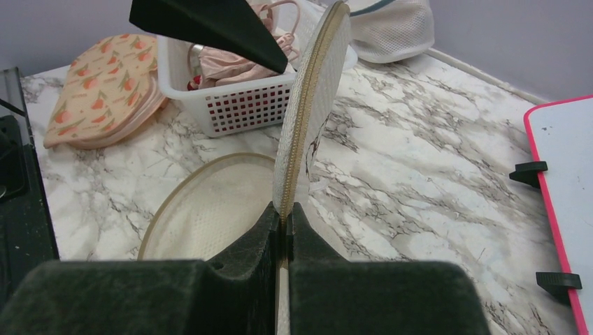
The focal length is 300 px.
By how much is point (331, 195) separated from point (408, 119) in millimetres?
203

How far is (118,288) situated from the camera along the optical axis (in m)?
0.03

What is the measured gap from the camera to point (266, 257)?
82mm

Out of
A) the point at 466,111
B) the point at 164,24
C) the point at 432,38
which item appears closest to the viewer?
the point at 164,24

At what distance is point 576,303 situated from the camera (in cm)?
26.2

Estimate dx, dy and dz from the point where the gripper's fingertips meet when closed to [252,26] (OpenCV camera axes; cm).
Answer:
(-1.8, -9.4, 1.0)

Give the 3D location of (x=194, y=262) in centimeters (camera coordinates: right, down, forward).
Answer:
(-1.2, 1.1, 3.5)

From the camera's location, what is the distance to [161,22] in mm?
148

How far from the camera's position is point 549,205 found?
1.086 feet

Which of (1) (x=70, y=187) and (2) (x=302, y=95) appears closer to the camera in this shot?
(2) (x=302, y=95)

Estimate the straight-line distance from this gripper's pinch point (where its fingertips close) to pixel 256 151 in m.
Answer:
0.30

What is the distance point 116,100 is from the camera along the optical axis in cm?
49.5

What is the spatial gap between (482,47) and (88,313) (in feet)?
2.35

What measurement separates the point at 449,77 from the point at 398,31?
135 millimetres

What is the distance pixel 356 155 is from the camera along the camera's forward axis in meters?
0.43

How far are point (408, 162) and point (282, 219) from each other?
343 mm

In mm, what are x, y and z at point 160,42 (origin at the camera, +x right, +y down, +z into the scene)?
(-206, -189, 447)

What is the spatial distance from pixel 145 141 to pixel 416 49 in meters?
0.49

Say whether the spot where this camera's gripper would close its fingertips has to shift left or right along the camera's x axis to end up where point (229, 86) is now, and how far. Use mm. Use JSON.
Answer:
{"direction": "left", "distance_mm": 77}

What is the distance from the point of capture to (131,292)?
32mm

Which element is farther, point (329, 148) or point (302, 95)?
point (329, 148)

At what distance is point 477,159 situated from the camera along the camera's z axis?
0.42 meters

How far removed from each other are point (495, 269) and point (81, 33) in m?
0.84

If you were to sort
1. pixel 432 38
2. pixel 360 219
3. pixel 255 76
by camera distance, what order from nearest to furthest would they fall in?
pixel 360 219 < pixel 255 76 < pixel 432 38

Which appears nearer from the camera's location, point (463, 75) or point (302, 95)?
point (302, 95)

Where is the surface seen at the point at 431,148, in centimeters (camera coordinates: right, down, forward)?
(19.3, -3.1, 44.1)

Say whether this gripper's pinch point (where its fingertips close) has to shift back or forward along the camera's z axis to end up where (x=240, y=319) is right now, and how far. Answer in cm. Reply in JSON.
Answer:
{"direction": "back", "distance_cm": 9.5}
